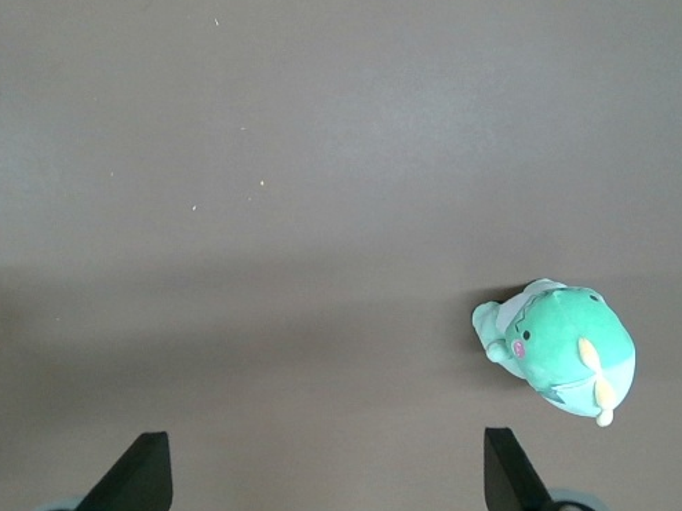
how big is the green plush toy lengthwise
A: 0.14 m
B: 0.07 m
A
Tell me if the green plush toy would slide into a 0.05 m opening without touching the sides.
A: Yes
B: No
B
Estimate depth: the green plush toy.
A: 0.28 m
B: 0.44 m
B
